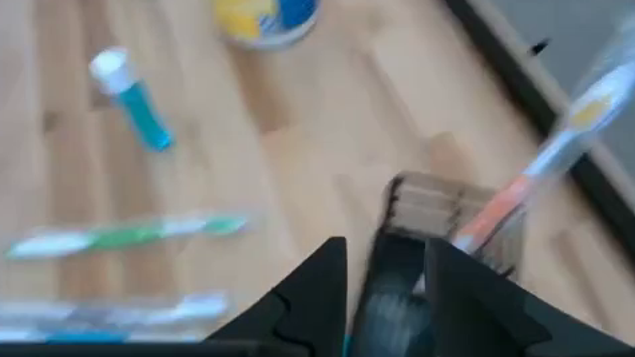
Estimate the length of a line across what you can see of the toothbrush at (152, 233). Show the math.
Physical span ≈ 17.9 cm
Endpoints: (10, 247), (244, 225)
Span in pixels = √((244 − 10)² + (247 − 225)²) = 235 px
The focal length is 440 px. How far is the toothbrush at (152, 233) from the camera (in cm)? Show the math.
Distance = focal length × physical span ÷ span in pixels = 440 × 17.9 ÷ 235 = 33.5 cm
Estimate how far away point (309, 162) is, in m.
0.367
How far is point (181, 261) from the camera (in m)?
0.328
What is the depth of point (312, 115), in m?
0.389
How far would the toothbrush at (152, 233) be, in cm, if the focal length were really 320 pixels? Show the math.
Distance = focal length × physical span ÷ span in pixels = 320 × 17.9 ÷ 235 = 24.4 cm
